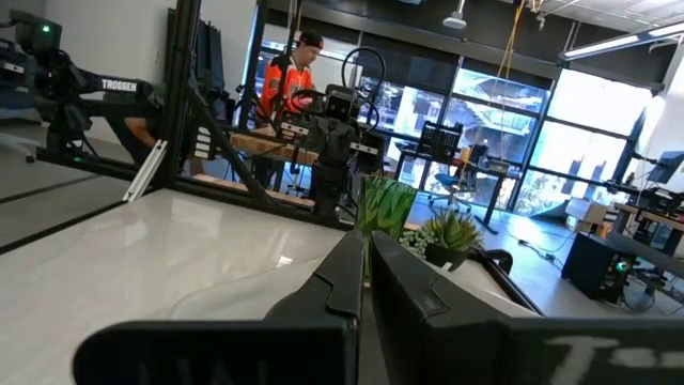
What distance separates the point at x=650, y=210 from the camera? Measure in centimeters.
About 306.4 cm.
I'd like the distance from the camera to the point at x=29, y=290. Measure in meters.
Somewhere near 0.362 m.
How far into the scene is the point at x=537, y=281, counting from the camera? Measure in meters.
About 2.983 m.
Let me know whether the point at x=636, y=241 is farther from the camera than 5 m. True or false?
false
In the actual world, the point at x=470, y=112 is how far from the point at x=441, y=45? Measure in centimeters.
Approximately 96.9 cm.
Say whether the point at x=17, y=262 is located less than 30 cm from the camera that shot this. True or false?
false
